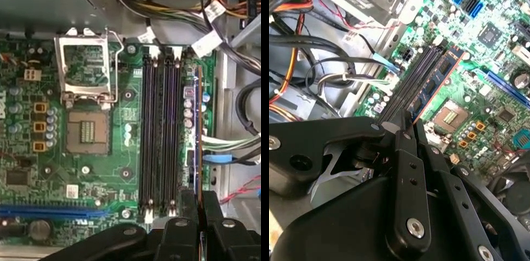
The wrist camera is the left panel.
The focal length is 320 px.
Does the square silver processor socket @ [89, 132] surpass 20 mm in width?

yes

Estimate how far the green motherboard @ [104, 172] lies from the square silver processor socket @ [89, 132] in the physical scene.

approx. 41 mm

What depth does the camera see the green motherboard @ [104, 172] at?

approx. 305 mm

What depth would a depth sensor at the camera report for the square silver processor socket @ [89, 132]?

approx. 302 mm

